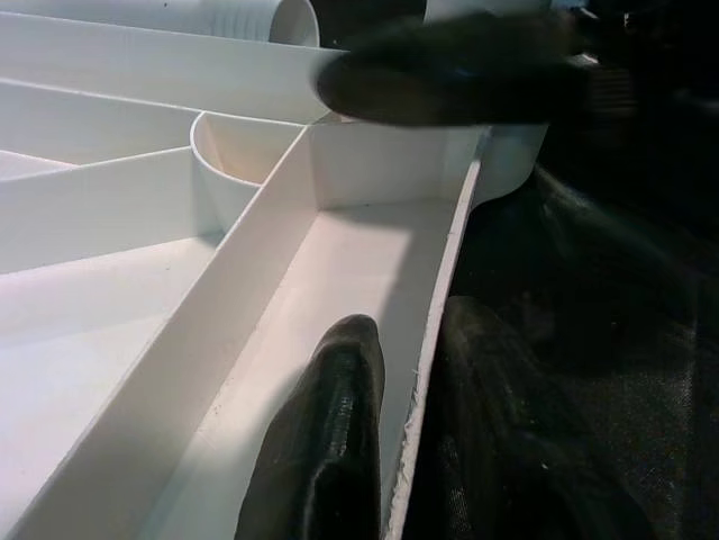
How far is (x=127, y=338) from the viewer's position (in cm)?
13.8

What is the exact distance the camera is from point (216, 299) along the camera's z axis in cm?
11.7

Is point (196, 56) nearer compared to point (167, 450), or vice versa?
point (167, 450)

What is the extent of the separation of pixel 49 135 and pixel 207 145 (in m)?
0.085

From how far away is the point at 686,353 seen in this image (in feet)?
0.422

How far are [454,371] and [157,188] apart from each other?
123mm

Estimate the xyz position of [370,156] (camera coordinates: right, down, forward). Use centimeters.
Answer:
(0.2, -4.1, 16.6)

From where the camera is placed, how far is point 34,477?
10.6cm

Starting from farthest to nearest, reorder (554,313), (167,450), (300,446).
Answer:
1. (554,313)
2. (167,450)
3. (300,446)

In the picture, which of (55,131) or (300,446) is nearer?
(300,446)

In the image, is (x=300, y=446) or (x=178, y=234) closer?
(x=300, y=446)

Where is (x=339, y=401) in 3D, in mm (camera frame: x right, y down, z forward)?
(-4, 19, 67)

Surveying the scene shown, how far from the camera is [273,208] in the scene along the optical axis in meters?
0.145

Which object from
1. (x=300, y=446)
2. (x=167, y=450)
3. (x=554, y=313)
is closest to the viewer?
(x=300, y=446)

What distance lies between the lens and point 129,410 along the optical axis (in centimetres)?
9.1

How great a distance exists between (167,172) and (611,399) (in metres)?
0.149

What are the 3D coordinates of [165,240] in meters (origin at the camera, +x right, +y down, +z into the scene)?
(-0.073, -0.011, 0.166)

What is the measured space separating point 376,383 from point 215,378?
0.062 meters

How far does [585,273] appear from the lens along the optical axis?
15.7cm

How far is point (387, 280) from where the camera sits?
6.02 inches

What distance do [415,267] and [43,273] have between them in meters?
0.129

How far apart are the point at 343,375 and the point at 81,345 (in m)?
0.105

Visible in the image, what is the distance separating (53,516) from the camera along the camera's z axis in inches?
2.90
